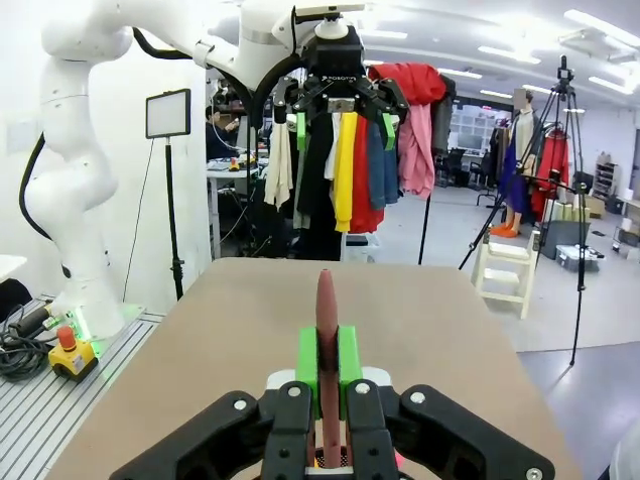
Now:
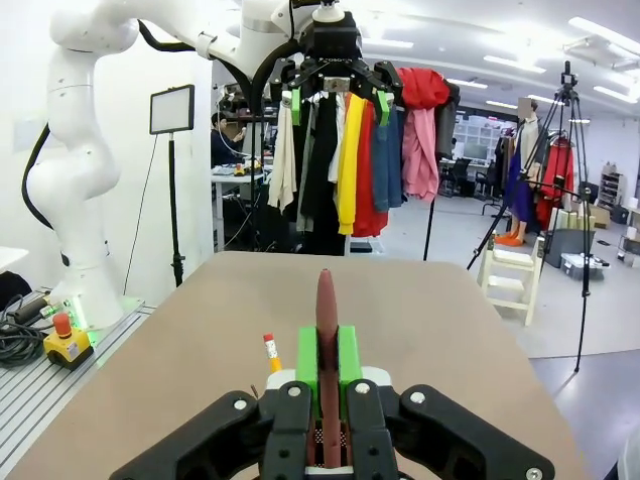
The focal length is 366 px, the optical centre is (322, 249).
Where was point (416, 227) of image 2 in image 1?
[412, 218]
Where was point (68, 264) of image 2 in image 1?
[69, 276]
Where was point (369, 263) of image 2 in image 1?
[368, 267]
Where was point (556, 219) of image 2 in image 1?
[552, 211]
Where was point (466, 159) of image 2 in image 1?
[460, 149]
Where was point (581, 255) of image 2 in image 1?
[576, 247]
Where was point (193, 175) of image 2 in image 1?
[188, 175]
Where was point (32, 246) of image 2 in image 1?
[30, 252]
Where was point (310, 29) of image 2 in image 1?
[313, 45]
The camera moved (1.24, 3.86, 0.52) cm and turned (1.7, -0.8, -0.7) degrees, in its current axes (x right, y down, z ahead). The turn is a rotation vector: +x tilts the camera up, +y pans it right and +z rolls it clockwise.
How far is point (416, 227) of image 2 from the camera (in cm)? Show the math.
Same point in image 1: (412, 218)
Lens distortion: small
With the camera's turn undone = (412, 218) rotated by (-1.7, 0.8, 0.7) degrees = (418, 230)
Disparity in y = 230 − 227 = 3 px, too small to triangulate
Estimated depth ≈ 456.2 cm
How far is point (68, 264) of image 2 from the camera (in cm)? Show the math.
Same point in image 1: (69, 276)
Lens distortion: too large to triangulate
Estimated depth ≈ 67.0 cm
